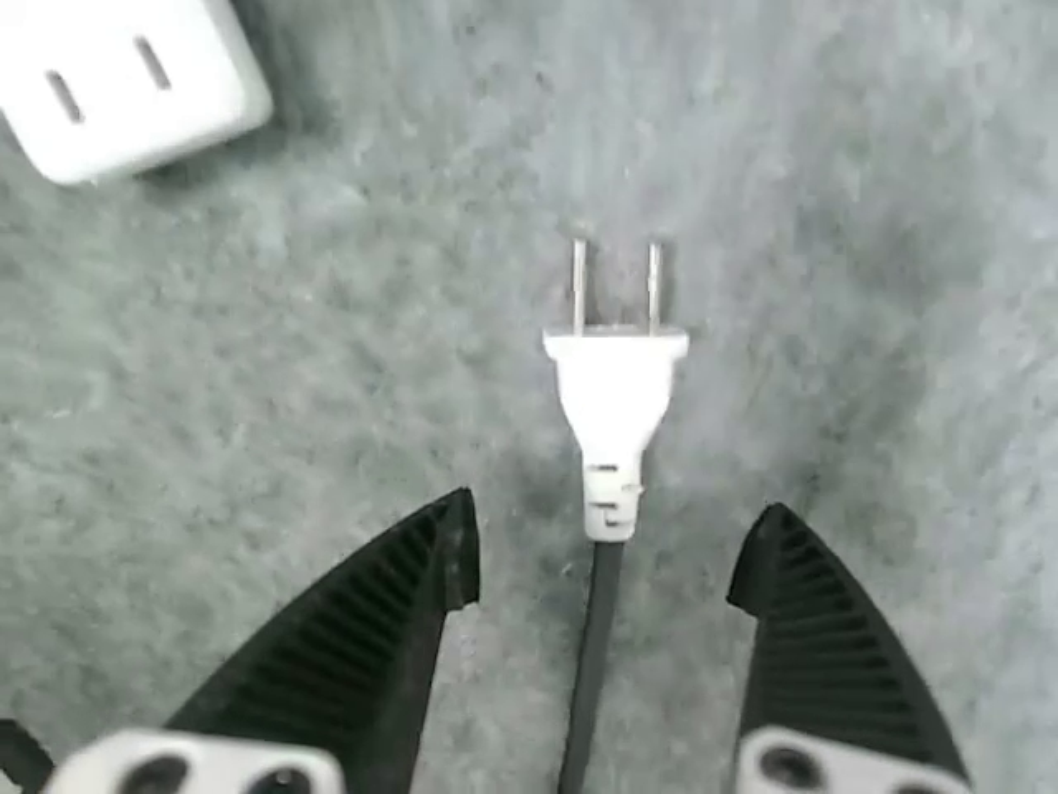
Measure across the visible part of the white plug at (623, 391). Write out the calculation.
Physical span ≈ 2.2 cm
Edges: (557, 372), (668, 404)
Span in pixels = √((668 − 557)² + (404 − 372)²) = 116 px
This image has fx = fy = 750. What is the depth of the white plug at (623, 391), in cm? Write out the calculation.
Distance = focal length × physical span ÷ span in pixels = 750 × 2.2 ÷ 116 = 14.2 cm
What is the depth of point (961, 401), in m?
0.16
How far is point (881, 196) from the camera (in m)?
0.14
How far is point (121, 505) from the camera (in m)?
0.14
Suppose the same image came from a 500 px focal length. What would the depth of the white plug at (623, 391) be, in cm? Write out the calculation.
Distance = focal length × physical span ÷ span in pixels = 500 × 2.2 ÷ 116 = 9.5 cm
